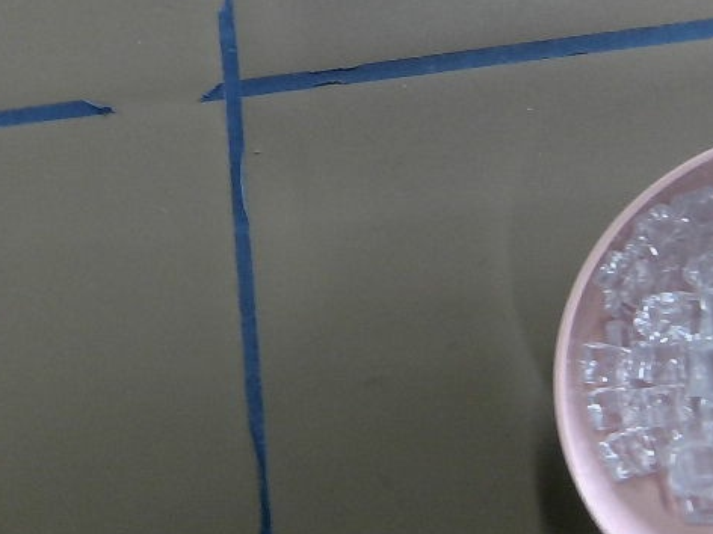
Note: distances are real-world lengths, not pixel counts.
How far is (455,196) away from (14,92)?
27.4 cm

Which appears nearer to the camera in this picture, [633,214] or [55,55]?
[633,214]

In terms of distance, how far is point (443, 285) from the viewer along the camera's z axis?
38.3 centimetres

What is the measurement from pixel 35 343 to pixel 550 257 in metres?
0.309

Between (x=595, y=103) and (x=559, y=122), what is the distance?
0.84 inches

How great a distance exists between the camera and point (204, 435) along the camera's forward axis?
41.7 centimetres

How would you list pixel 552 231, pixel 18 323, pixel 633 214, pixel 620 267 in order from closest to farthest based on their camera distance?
pixel 633 214 → pixel 620 267 → pixel 552 231 → pixel 18 323

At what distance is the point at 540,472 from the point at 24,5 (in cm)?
40.5

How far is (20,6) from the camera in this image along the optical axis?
1.396ft

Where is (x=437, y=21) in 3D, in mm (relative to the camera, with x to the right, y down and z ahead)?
(44, -135, 375)

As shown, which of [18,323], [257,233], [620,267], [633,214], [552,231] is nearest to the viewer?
[633,214]

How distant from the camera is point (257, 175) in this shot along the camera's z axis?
401 mm

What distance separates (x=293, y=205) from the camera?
39.8 centimetres

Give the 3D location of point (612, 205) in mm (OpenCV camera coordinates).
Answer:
(136, -32, 362)

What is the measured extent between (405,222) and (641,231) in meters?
0.128

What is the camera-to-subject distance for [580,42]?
0.361 meters

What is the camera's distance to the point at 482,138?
0.374m

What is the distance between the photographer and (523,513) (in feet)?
1.250

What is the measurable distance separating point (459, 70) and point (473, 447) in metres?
0.207

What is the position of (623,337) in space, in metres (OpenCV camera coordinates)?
(0.126, 0.033, 0.325)

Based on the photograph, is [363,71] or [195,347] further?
[195,347]

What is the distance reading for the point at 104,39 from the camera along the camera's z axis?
1.363 feet

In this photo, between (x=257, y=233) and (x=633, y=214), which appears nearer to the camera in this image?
(x=633, y=214)
